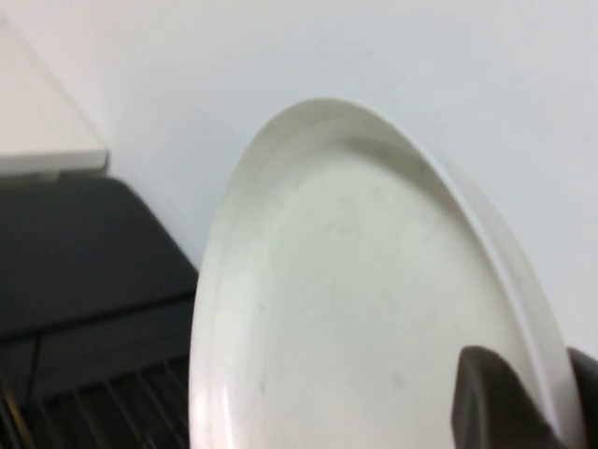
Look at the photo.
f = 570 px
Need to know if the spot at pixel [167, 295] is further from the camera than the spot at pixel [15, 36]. Nope
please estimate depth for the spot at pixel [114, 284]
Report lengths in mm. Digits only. 595
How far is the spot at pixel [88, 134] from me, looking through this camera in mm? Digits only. 878
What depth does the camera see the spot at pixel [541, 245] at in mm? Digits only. 409
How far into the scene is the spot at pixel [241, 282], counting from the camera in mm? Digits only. 254
